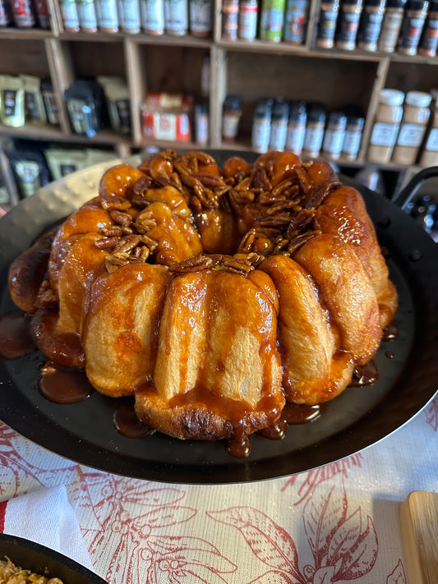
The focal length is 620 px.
Could you tell me whether the spice jar at <412, 127> would fit into a gap 0.75 inches wide? Yes or no? No
To grasp the glass spice bottle at <385, 126>, what opening width is needed, in inches? Use a full sentence. To grasp the glass spice bottle at <385, 126>, the gripper must open about 1.8 inches.
Can you estimate how long the glass spice bottle at <385, 126> is, in inches? Use a full sentence. The longest side of the glass spice bottle at <385, 126> is approximately 5.6 inches.
The spice jar at <412, 127>, length end to end, in inches? Use a full sentence. Based on the photo, the length of the spice jar at <412, 127> is estimated at 5.6 inches.
